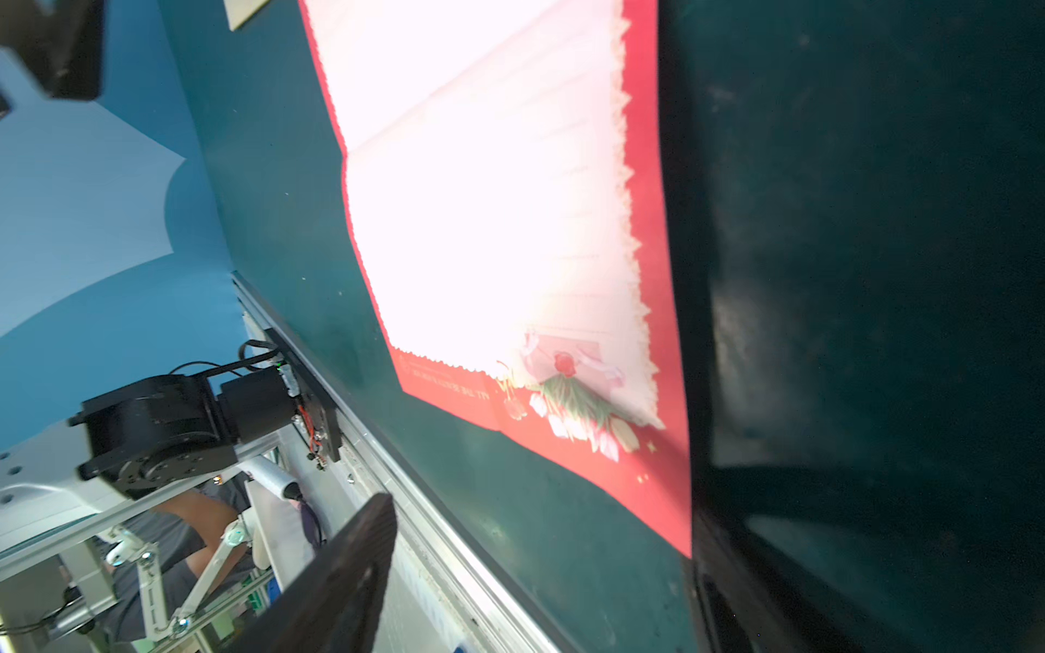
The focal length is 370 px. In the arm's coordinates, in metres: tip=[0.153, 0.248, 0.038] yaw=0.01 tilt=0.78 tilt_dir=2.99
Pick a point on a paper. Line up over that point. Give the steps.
Paper: pixel (498, 219)
Where the gripper would land: (588, 457)
Gap right in the picture ≈ -0.036 m
Gap up in the picture ≈ 0.065 m
Picture right, in the arm's axes = (cos(yaw), sin(yaw)) = (cos(0.01), sin(0.01)) = (1.000, 0.010)
Picture up, in the arm's axes = (-sin(yaw), cos(yaw)) = (-0.010, 1.000)
Move = gap right * picture right + gap up * picture up = -0.036 * (1.000, 0.010) + 0.065 * (-0.010, 1.000) = (-0.037, 0.065) m
Goal = tip + move = (0.153, 0.248) + (-0.037, 0.065) = (0.116, 0.313) m
Length of the move = sqrt((-0.037)^2 + 0.065^2) = 0.075 m
Lined up already (within 0.02 m)? 0.075 >= 0.02, so no
